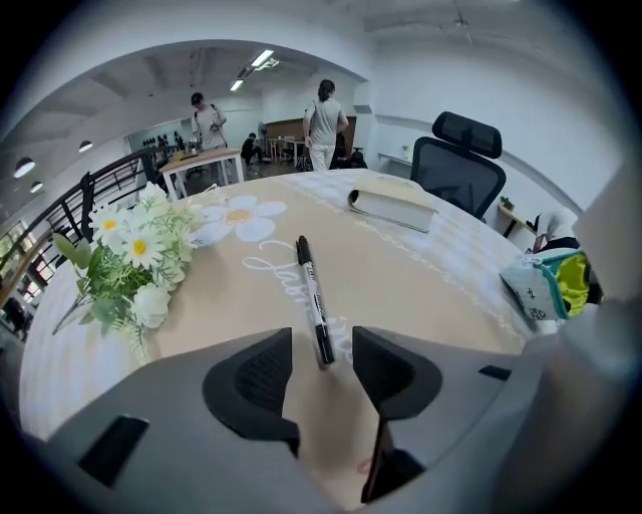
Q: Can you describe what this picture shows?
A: A gripper is held over a marker on a round table with a checked and tan cloth, a bunch of flowers and a book, with people and an office chair in the room behind.
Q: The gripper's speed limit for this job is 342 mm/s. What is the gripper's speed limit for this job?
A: 342 mm/s
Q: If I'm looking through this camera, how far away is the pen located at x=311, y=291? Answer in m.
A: about 0.139 meters
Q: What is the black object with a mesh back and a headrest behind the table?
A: An office chair
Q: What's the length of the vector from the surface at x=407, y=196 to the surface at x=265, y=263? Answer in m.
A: about 0.272 meters
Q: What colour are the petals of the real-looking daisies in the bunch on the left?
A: White
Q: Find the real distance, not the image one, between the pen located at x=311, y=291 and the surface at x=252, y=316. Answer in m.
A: about 0.058 meters
